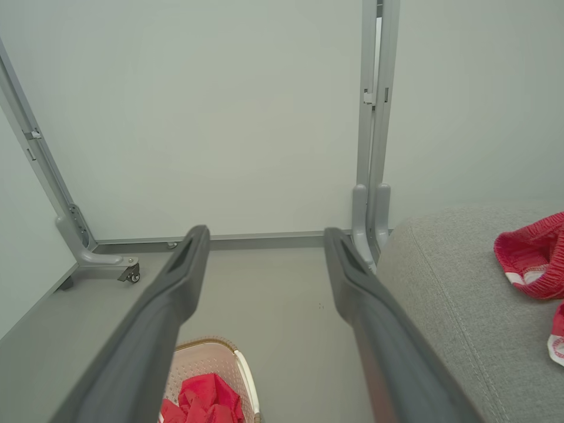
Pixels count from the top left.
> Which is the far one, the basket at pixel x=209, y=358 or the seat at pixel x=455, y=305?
the basket
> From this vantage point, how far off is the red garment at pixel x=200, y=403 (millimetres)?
approx. 466 millimetres
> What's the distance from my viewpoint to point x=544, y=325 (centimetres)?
approx. 29.3 centimetres
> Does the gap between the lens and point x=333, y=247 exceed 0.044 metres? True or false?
true
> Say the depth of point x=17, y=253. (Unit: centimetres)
approx. 68.8 centimetres
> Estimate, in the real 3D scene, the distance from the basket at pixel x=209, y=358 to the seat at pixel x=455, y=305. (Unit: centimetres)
approx. 43.5 centimetres
